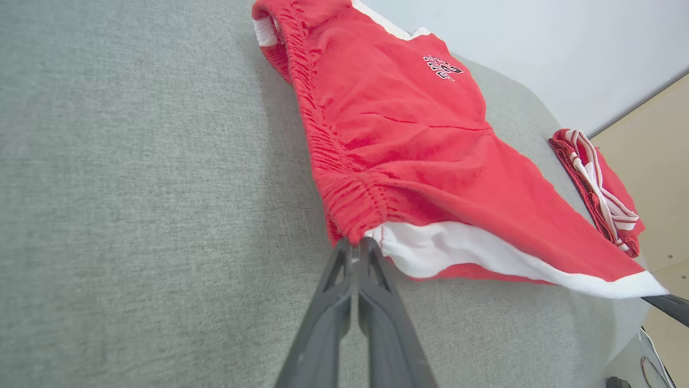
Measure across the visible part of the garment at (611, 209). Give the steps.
Physical span ≈ 18.8 cm
Edge pixels: (567, 128), (637, 255)
Span in pixels = √((637 - 567)² + (255 - 128)²) = 145 px
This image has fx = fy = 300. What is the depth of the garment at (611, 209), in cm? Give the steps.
Distance = focal length × physical span / span in pixels = 300 × 18.8 / 145 = 38.9 cm
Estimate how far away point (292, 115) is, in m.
0.188
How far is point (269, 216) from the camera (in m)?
0.149
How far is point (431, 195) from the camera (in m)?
0.164
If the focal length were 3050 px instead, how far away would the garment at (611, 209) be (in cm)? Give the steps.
Distance = focal length × physical span / span in pixels = 3050 × 18.8 / 145 = 395.4 cm
